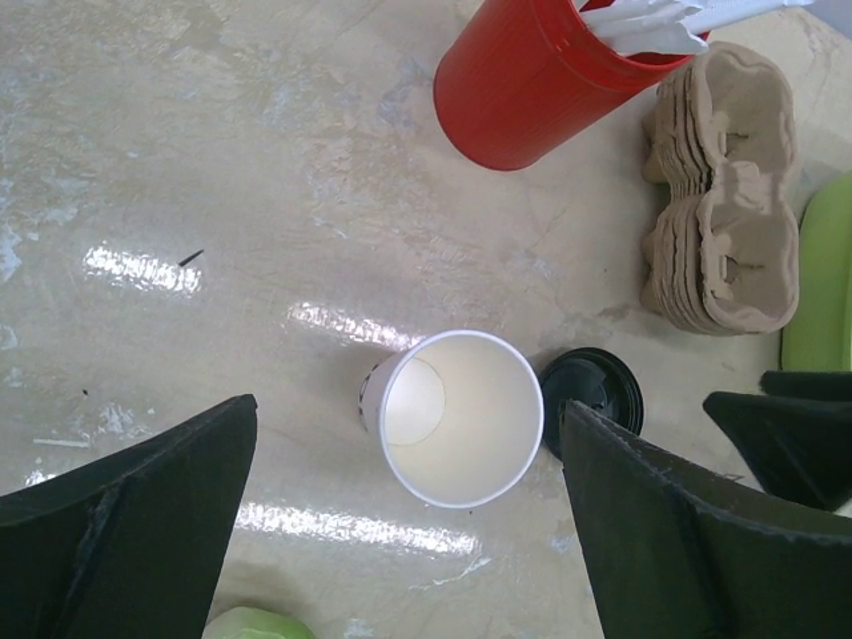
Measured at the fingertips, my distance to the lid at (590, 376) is 0.290 m.
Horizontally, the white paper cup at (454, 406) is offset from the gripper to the right.
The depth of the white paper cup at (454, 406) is 0.365 m.
